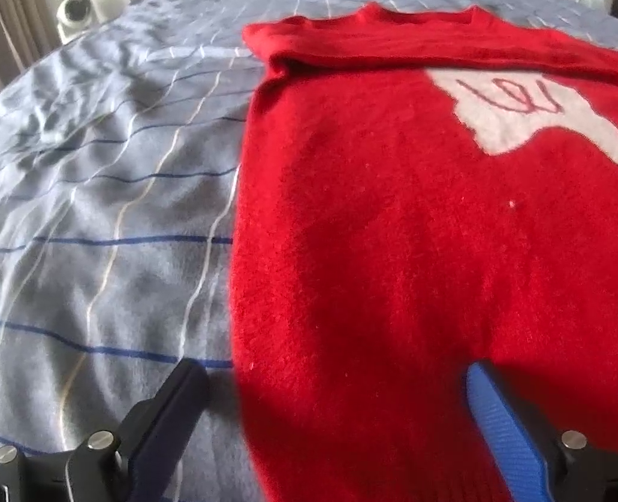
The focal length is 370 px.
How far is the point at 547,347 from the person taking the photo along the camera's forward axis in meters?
0.10

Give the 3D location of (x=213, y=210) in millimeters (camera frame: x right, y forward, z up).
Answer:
(-43, 162, 18)

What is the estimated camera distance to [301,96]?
205mm

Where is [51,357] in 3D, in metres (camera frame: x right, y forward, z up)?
(-0.106, 0.120, -0.042)

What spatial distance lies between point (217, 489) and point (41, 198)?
0.676ft

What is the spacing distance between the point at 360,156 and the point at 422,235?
5.2 centimetres

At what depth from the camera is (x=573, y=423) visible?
8.0 centimetres

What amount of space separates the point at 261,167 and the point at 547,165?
5.28 inches

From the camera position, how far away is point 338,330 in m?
0.11

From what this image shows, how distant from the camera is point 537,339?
9.7 centimetres

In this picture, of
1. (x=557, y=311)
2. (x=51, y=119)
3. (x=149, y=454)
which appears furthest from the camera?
(x=51, y=119)

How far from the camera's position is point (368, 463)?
8.7 centimetres

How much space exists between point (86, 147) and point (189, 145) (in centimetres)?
10.1

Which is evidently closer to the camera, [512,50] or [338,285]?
[338,285]

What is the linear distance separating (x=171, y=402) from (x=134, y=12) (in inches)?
49.11

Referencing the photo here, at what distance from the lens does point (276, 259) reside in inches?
4.99

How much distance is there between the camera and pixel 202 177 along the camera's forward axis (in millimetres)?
180

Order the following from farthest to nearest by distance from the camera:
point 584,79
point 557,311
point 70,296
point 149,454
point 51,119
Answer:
point 51,119 → point 584,79 → point 70,296 → point 557,311 → point 149,454

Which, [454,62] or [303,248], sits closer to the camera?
[303,248]

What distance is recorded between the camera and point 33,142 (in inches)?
11.69

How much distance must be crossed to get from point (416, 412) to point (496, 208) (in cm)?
8.4

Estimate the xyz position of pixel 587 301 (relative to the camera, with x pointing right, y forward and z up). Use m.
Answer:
(0.096, 0.101, -0.017)

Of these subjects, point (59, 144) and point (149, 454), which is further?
point (59, 144)
